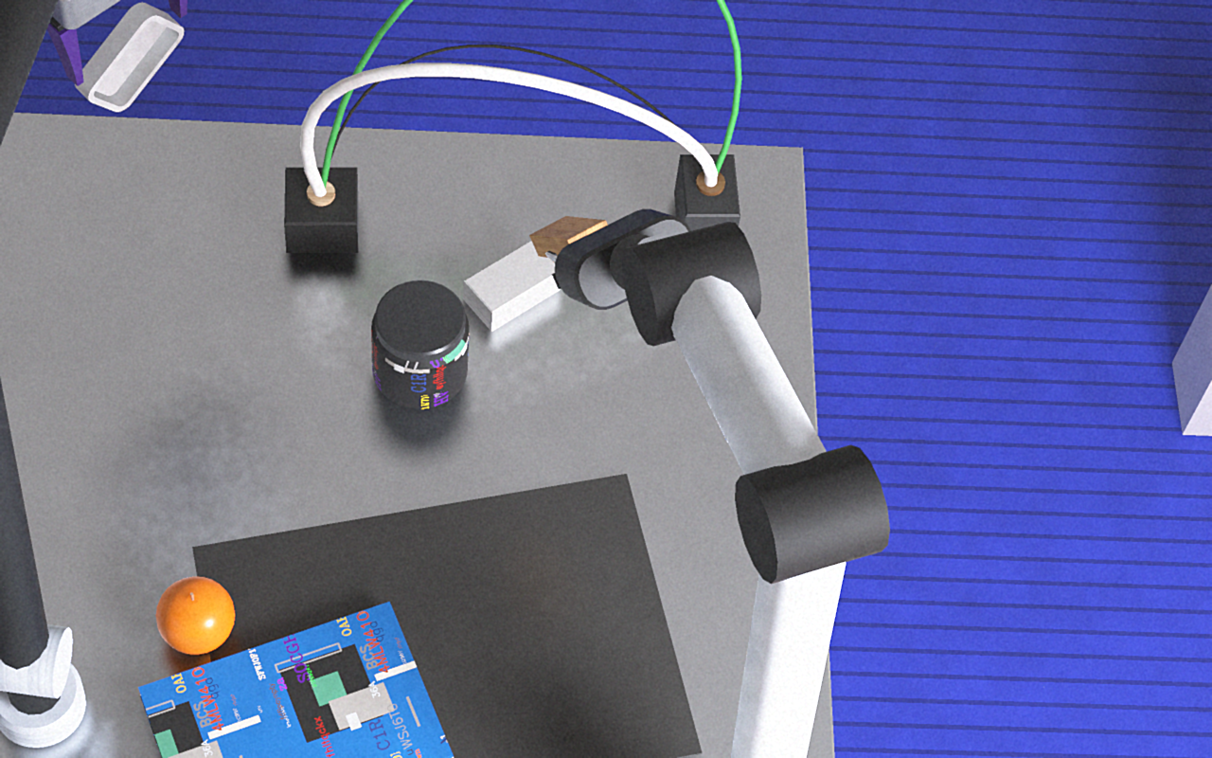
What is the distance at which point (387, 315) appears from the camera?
2174 millimetres

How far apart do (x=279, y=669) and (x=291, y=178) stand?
0.503 m

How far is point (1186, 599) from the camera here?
316.3 cm

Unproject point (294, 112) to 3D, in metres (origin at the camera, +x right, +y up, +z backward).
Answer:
(-0.452, 0.387, -3.484)

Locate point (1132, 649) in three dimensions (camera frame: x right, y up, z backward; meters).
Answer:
(0.685, -0.351, -3.119)

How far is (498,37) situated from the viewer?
358.4cm

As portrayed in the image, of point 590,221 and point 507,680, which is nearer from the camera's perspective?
point 590,221

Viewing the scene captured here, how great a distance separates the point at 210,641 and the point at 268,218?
0.476 metres

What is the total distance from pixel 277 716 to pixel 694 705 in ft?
1.183

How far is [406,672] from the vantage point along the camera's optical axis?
2.069 m

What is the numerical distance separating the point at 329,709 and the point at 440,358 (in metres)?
0.337

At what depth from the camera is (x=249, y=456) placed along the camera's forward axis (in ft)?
7.201

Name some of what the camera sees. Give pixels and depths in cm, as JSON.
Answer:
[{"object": "tray", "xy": [130, 57], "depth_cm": 205.6}, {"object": "block", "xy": [509, 286], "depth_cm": 227.3}]

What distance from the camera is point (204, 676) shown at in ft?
6.739

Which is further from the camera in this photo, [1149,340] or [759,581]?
[1149,340]

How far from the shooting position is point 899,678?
3.073 meters

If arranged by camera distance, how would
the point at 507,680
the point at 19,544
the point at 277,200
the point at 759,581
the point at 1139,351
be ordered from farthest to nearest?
1. the point at 1139,351
2. the point at 277,200
3. the point at 507,680
4. the point at 19,544
5. the point at 759,581

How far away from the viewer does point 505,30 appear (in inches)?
141.42
